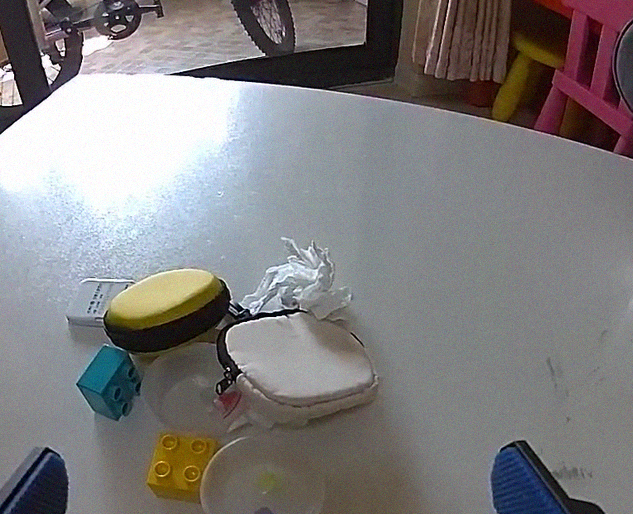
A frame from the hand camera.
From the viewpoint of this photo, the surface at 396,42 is 1.56 meters away.
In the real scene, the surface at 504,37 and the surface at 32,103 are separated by 1.35 meters, point to point.
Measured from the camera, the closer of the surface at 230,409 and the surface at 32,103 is the surface at 230,409.
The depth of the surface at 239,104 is 0.56 meters.
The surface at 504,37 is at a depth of 1.30 meters.
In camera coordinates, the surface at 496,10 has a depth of 1.24 meters.
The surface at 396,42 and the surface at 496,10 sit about 0.40 meters from each other.
